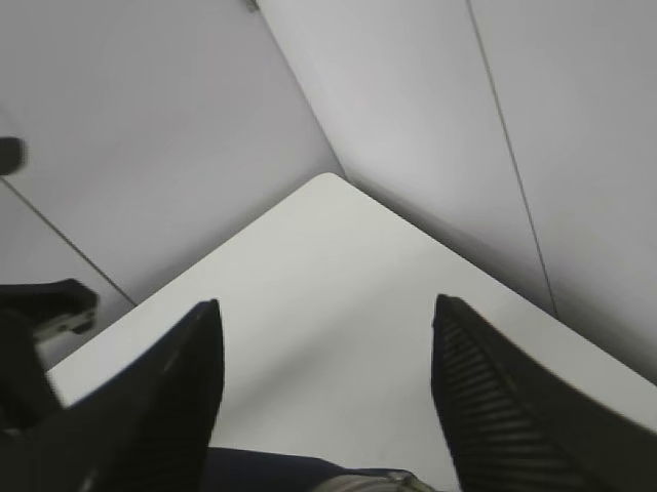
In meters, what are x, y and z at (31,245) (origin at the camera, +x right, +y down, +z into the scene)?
(-0.401, 0.025, 0.680)

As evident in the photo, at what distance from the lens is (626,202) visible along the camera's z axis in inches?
12.37

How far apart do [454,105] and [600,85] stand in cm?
14.5

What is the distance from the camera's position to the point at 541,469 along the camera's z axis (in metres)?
0.07

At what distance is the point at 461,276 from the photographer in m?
0.50

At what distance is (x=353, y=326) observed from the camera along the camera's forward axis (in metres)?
0.52

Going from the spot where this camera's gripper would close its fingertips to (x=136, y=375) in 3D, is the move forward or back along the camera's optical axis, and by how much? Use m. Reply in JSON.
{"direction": "back", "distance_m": 0.037}

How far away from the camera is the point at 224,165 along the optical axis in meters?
0.73

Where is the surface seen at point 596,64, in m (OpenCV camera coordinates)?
(0.139, -0.086, 0.267)

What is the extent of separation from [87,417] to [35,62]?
2.121 ft

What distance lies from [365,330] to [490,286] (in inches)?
5.11

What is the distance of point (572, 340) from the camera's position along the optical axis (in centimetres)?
39.9

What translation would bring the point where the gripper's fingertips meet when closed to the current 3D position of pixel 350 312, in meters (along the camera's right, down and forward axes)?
(0.022, 0.066, 0.420)

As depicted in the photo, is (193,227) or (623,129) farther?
(193,227)

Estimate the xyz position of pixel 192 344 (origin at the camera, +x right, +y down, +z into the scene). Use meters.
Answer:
(-0.026, 0.022, 0.095)

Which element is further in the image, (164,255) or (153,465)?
(164,255)

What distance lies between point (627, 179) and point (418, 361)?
23.6 centimetres

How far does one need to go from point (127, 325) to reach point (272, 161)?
1.047 feet

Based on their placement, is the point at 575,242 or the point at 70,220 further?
the point at 70,220

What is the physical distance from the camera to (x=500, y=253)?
0.51m

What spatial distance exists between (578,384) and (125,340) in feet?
1.90

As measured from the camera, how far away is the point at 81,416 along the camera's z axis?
2.87 inches

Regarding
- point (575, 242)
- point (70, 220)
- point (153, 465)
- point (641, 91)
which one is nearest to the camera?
point (153, 465)

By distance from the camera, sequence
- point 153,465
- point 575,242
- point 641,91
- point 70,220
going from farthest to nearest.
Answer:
point 70,220 → point 575,242 → point 641,91 → point 153,465

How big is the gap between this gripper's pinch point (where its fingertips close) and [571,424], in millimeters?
61

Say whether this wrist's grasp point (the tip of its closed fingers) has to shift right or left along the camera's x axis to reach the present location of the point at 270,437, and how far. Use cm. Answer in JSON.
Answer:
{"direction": "left", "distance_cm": 5.5}

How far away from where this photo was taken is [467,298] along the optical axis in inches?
18.78
